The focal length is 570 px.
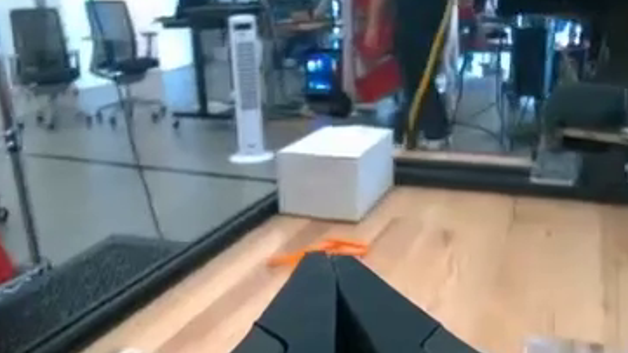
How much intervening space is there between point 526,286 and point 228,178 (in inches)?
111.77

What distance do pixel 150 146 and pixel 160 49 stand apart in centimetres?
118.1

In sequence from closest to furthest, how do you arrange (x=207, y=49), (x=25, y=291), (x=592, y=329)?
(x=592, y=329) → (x=25, y=291) → (x=207, y=49)

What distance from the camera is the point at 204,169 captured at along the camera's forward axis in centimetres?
344.0

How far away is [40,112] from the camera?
15.994ft

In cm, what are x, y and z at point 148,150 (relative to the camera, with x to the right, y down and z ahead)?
(-117.2, -18.3, 392.7)

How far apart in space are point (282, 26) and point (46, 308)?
12.836ft

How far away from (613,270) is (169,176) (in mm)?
3042

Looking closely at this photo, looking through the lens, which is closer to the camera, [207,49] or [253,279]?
[253,279]

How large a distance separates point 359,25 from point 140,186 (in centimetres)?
181.9

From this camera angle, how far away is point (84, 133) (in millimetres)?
4569

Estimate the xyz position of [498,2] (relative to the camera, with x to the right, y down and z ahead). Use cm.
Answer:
(34.1, -32.3, 107.0)

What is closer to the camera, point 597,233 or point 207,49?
point 597,233

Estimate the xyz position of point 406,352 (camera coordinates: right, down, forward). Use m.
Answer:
(0.011, 0.021, 0.068)

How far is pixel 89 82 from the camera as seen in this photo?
4.911 m

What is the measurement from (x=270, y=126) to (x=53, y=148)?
163.7 cm

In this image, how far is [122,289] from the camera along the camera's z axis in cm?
49.1

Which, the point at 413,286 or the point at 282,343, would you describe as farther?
the point at 413,286

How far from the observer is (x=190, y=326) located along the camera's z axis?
0.460m

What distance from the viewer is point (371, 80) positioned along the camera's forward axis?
3.918 metres

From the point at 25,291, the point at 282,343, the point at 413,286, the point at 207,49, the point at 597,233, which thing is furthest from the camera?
the point at 207,49

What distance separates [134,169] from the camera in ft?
11.589

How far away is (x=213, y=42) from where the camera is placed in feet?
14.606
